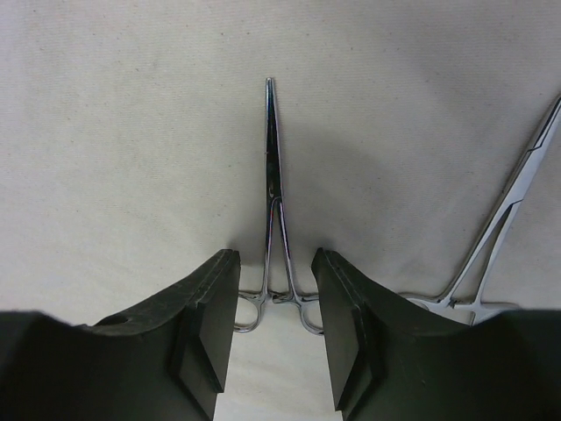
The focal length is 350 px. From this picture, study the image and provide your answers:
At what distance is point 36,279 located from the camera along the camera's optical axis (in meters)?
0.176

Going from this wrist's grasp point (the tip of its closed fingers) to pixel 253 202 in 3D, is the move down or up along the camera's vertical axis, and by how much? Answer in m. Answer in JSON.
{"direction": "up", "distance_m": 0.022}

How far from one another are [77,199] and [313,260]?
0.337ft

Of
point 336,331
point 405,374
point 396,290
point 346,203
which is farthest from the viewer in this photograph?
point 396,290

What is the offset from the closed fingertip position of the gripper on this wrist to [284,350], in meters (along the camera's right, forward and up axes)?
(0.006, 0.039, -0.058)

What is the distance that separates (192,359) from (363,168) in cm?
8.2

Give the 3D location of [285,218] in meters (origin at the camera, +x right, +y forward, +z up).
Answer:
(0.003, 0.139, -0.004)

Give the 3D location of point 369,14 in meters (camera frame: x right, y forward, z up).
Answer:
(0.025, 0.095, 0.054)

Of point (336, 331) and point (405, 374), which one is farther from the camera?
point (336, 331)

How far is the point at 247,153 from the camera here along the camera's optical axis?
12.3cm

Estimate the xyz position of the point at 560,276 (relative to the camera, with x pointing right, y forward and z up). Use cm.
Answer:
(11.6, 14.1, -2.8)

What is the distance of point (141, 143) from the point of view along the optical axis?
0.125m

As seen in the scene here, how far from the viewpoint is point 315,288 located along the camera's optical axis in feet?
0.523

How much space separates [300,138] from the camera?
0.118 meters

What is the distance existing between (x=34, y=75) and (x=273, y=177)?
0.088 metres

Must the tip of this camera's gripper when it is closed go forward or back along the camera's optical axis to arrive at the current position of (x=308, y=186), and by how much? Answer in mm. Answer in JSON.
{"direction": "back", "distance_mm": 20}

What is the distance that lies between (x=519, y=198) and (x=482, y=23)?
0.063 meters

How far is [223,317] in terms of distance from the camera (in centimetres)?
11.9

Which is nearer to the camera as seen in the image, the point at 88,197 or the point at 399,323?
the point at 399,323

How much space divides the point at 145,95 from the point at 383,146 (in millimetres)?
82

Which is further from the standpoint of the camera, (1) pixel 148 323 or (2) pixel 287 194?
(2) pixel 287 194

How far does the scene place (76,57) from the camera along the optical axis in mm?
110

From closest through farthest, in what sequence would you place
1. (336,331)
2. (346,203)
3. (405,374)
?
(405,374) → (336,331) → (346,203)

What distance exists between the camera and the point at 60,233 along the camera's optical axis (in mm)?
156

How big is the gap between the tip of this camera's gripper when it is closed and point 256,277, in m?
0.017

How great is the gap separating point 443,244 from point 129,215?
0.130 meters

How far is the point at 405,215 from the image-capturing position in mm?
131
